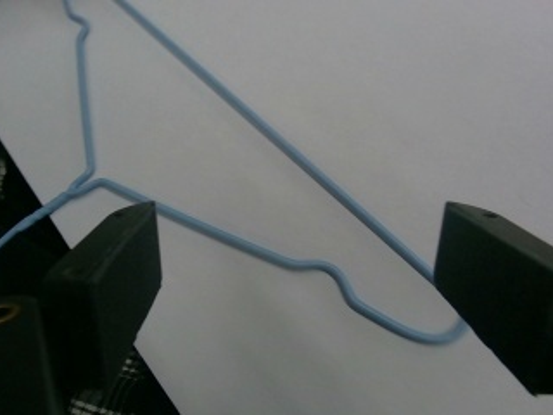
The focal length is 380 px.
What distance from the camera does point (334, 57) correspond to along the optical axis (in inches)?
10.57

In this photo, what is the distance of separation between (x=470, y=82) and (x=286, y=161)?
0.139 meters

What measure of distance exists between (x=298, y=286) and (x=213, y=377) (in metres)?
0.061

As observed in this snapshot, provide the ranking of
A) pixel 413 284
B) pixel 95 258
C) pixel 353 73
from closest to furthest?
pixel 95 258
pixel 413 284
pixel 353 73

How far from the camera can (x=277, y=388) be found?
175 millimetres

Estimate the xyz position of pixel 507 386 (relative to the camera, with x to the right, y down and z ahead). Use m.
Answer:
(0.106, 0.082, 0.175)

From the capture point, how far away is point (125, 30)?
0.942 feet

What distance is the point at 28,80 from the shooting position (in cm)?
26.6

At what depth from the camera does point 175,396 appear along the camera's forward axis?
0.571ft

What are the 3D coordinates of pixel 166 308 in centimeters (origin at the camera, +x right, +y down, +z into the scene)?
(-5.7, 5.2, 19.2)

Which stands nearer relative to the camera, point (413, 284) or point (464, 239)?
point (464, 239)

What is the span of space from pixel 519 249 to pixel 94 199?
8.47 inches

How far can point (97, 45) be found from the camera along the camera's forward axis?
28.0 centimetres

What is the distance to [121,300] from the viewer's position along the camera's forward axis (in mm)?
74

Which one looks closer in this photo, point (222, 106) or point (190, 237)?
point (190, 237)

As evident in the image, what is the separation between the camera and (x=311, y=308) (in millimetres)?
191

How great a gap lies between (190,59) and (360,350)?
8.77 inches

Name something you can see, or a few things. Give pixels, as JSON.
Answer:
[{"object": "hanger", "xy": [381, 315]}]
